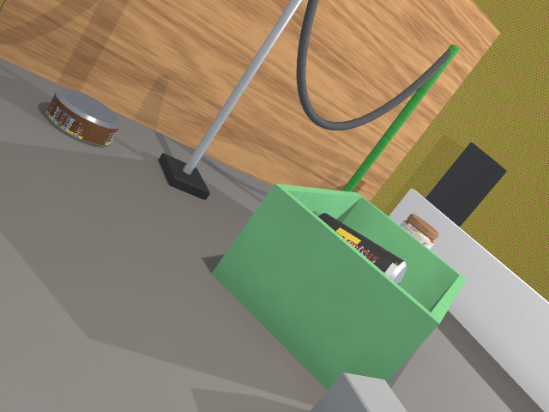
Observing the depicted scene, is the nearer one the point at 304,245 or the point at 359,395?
the point at 359,395

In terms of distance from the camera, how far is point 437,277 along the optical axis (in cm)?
70.0

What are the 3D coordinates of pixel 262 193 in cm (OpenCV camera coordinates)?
(-2.2, -2.3, 90.1)

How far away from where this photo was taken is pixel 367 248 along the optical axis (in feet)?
1.871

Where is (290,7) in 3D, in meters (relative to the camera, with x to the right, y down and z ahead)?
(0.020, -0.252, 0.627)

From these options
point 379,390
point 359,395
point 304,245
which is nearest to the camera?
point 359,395

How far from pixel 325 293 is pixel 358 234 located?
0.463ft

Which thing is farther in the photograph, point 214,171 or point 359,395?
point 214,171

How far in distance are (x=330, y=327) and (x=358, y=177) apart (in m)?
0.401

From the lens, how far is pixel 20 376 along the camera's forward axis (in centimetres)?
28.2

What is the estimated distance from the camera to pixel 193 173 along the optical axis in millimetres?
713

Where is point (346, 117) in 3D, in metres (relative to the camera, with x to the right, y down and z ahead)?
(0.161, -0.199, 1.108)

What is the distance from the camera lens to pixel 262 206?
497 mm

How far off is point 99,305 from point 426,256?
0.484m

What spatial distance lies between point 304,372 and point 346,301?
0.080 meters

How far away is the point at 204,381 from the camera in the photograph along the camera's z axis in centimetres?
37.2

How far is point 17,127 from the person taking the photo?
21.23 inches

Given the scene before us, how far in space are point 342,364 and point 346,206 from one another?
0.300 metres

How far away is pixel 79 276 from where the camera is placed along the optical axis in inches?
15.27

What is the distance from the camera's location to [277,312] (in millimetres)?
489

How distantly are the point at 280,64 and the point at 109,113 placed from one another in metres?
0.430

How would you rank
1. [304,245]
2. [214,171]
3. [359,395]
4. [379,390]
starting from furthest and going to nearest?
1. [214,171]
2. [304,245]
3. [379,390]
4. [359,395]
